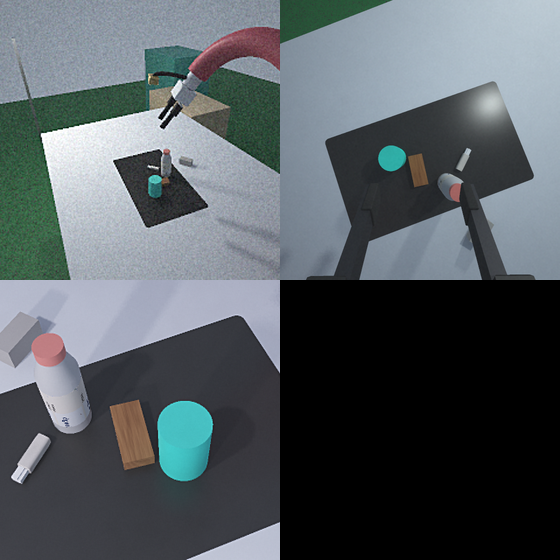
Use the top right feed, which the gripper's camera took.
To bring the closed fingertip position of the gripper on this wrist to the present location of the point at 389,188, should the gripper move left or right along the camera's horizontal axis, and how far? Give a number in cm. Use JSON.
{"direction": "left", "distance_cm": 7.3}

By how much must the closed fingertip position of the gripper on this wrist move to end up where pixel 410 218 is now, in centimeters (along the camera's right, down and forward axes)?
(-2.3, 14.4, 28.6)

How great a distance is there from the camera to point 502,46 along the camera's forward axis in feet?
1.576

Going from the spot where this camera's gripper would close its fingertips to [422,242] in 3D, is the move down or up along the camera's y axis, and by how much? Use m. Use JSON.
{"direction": "down", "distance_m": 0.200}

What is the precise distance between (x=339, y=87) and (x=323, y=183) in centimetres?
24.0

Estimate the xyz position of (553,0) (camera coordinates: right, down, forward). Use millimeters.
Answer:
(361, -377, 495)

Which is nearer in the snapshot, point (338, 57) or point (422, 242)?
point (422, 242)

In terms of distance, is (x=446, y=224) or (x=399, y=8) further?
(x=399, y=8)

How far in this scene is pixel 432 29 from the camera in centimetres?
48.1

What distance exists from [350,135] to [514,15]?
0.532m

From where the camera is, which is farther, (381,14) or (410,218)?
(381,14)

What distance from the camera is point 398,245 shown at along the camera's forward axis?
431mm

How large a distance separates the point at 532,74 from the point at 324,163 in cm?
57.1

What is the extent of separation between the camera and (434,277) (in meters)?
0.426

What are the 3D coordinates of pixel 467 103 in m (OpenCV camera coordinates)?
(0.121, -0.093, 0.464)

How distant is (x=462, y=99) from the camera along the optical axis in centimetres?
46.5

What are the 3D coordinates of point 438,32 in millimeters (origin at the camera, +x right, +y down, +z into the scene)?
(49, -282, 481)

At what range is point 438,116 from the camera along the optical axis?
1.510 ft

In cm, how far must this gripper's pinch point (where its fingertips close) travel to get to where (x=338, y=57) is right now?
45.8

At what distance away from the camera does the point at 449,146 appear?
45.4 cm

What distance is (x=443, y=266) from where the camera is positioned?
0.428 metres

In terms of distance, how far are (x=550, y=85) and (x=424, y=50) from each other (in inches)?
13.28

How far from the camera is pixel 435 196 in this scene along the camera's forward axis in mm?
442

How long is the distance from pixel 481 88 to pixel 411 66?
0.616ft

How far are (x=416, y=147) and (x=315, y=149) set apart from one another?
247mm
